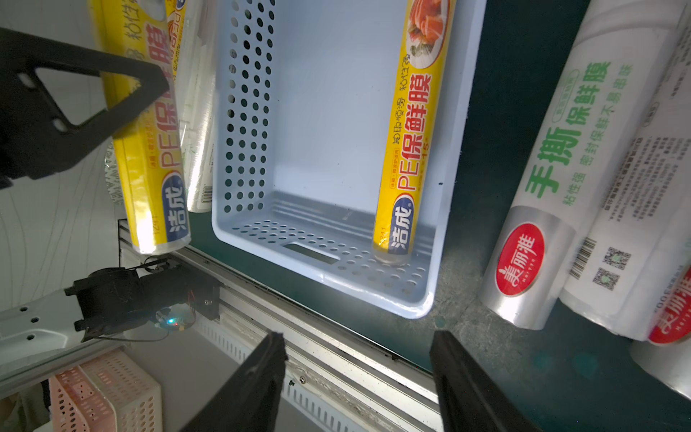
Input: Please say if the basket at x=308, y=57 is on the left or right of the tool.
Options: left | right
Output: left
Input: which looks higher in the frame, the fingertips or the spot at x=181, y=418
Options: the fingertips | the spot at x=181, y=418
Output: the fingertips
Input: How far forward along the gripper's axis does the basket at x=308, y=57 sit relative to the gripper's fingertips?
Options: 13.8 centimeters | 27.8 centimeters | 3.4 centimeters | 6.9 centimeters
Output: 27.8 centimeters
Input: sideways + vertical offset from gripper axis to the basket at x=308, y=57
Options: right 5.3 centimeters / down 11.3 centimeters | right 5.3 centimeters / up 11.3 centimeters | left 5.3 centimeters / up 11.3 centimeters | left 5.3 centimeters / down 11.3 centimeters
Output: left 5.3 centimeters / up 11.3 centimeters
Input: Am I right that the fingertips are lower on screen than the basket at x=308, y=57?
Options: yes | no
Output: yes
